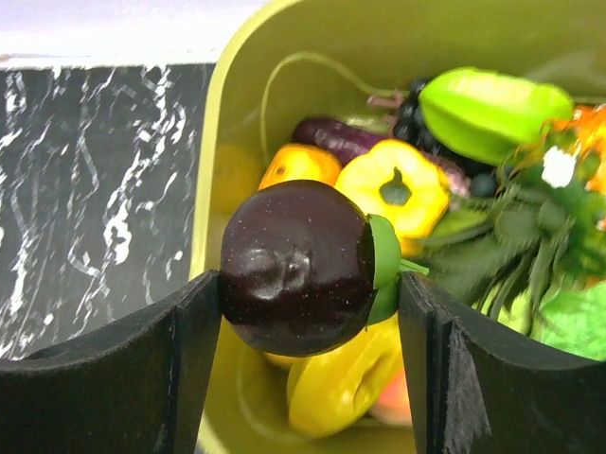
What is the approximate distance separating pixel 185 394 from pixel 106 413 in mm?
38

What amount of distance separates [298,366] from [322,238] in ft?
0.451

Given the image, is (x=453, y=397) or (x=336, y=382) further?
(x=336, y=382)

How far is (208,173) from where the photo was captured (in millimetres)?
219

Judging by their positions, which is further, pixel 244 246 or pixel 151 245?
pixel 151 245

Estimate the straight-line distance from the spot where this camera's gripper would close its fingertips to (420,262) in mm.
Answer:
79

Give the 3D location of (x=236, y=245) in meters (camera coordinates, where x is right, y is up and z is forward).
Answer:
(-0.022, -0.006, 0.137)

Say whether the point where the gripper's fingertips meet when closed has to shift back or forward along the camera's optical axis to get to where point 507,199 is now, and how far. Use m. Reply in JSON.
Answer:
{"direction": "forward", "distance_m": 0.038}

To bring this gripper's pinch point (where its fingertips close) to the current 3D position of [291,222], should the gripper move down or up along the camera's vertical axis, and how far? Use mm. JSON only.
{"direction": "up", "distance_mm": 20}

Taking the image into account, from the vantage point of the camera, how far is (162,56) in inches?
16.87

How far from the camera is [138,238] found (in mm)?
401

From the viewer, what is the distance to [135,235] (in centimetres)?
40.2

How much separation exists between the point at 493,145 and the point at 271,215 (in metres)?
0.182

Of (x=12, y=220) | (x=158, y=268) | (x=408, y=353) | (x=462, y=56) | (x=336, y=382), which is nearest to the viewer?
(x=408, y=353)

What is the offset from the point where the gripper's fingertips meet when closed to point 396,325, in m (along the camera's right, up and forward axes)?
(0.051, -0.039, 0.084)

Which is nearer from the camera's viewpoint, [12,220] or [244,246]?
[244,246]

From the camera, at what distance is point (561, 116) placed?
0.789 feet

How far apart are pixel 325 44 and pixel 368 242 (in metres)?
0.178

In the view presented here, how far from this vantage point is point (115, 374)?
72 mm

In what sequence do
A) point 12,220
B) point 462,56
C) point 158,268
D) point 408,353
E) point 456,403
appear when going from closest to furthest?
point 456,403, point 408,353, point 462,56, point 158,268, point 12,220

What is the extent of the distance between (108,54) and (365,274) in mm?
421

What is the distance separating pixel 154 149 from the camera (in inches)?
16.27

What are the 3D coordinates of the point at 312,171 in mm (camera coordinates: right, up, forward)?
(7, 37, 276)

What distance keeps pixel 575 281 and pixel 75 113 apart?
46.0 centimetres

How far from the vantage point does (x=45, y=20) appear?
0.419m

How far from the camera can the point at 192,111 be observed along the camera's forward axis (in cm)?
41.4

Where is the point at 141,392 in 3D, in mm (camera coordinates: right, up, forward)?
(-31, -32, 81)
